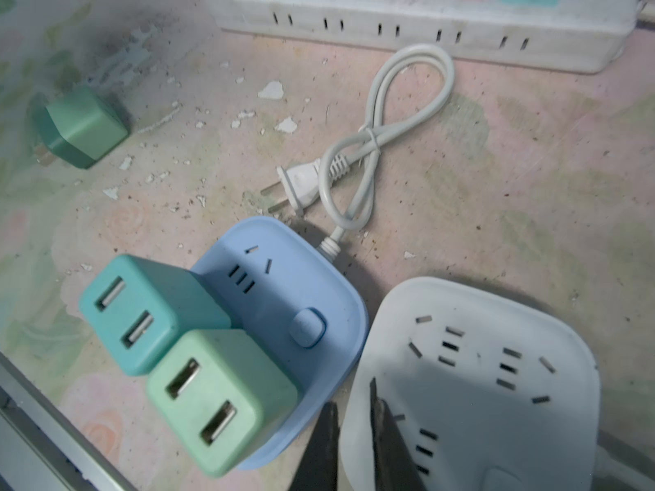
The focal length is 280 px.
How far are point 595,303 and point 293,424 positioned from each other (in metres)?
0.168

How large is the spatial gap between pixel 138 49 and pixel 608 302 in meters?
0.403

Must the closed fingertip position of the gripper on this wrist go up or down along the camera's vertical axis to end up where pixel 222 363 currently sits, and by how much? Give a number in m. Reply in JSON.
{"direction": "up", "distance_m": 0.017}

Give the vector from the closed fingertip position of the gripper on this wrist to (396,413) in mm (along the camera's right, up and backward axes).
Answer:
(23, -14, -23)

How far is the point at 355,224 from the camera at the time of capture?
16.7 centimetres

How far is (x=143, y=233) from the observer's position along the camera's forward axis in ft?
0.695

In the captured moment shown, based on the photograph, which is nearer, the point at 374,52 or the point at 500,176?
the point at 500,176

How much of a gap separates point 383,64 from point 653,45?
7.17 inches

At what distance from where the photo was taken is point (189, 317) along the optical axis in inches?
4.19

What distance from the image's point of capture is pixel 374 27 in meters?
0.204

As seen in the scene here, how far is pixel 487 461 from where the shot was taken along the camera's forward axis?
0.102 metres

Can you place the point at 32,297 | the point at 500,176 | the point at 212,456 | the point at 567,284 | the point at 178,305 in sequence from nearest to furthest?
the point at 212,456 < the point at 178,305 < the point at 567,284 < the point at 500,176 < the point at 32,297

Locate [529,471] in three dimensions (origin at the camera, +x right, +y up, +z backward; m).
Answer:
(0.080, -0.083, -0.098)

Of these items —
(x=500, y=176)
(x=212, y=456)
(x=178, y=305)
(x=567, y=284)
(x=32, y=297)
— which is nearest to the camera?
(x=212, y=456)

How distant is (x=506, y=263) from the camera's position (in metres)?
0.153

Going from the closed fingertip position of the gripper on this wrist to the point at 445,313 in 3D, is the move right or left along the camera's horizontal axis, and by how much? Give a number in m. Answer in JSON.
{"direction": "right", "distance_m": 0.048}

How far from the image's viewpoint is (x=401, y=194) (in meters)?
0.179

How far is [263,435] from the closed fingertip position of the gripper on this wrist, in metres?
0.030

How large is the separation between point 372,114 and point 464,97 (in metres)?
0.066

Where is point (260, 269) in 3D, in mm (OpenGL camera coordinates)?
(-35, -13, -150)

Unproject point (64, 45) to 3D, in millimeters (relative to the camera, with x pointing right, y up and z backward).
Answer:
(-252, 180, -299)

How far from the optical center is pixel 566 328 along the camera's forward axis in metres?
0.111

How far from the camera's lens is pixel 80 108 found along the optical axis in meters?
0.224

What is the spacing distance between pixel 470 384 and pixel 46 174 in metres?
0.338

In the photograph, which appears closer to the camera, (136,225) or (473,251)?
(473,251)

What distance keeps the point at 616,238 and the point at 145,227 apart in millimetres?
304

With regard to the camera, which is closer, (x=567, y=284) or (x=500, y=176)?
(x=567, y=284)
